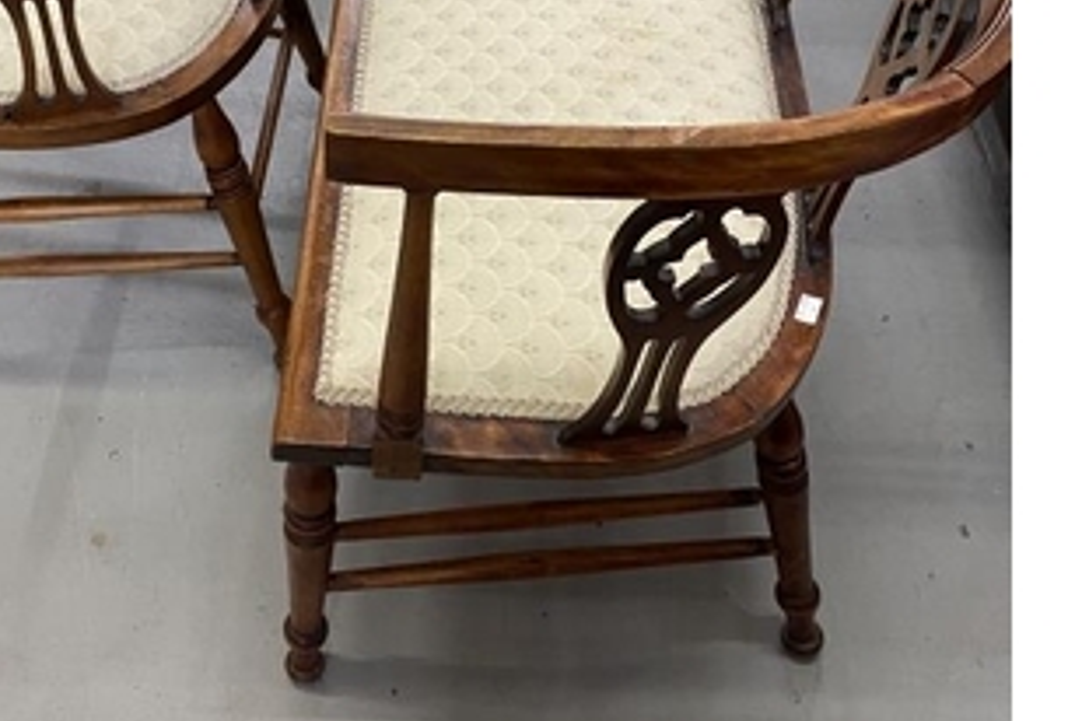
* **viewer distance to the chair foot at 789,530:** 1.7m
